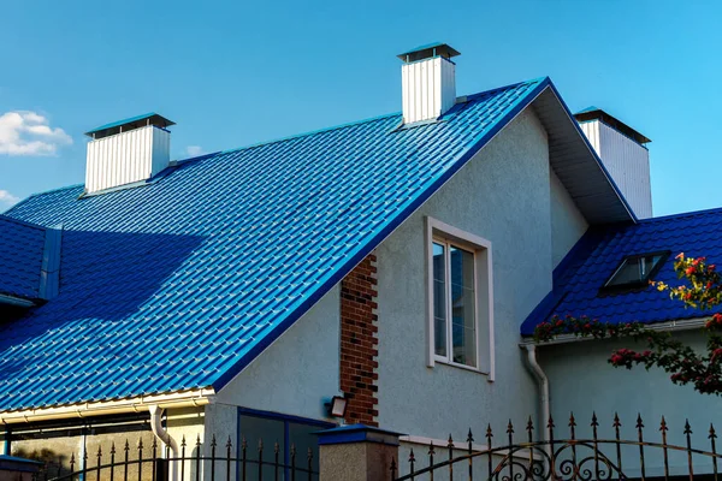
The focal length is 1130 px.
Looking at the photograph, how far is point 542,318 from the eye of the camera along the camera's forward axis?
16.4m

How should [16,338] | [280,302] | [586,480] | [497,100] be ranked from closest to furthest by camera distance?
1. [586,480]
2. [280,302]
3. [16,338]
4. [497,100]

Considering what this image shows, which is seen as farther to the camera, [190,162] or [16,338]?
[190,162]

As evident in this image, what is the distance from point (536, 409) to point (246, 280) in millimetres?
5448

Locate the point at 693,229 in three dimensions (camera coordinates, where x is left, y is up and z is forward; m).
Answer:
(-5.00, 0.17, 16.98)

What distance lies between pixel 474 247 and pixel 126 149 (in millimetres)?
7339

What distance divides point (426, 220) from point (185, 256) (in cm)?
313

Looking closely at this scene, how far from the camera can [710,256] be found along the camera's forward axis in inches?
626

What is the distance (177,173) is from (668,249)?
8176 millimetres

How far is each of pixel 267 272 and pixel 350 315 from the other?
107 centimetres

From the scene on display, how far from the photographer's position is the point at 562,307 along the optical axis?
16.4 meters

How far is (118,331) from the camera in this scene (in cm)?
1281

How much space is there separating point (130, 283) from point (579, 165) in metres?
7.73

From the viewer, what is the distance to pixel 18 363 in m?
13.1

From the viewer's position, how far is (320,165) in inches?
653

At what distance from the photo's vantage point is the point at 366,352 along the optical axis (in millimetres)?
13055

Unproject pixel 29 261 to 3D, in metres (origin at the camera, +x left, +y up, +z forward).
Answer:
(4.70, -0.30, 16.05)

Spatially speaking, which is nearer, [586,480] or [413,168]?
[586,480]

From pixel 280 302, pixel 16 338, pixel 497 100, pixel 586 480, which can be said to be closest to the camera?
pixel 586 480

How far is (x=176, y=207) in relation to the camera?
17.0m

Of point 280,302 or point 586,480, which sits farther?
point 280,302

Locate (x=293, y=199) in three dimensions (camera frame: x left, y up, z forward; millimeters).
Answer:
(921, 562, 15312)

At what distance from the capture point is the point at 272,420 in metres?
11.8
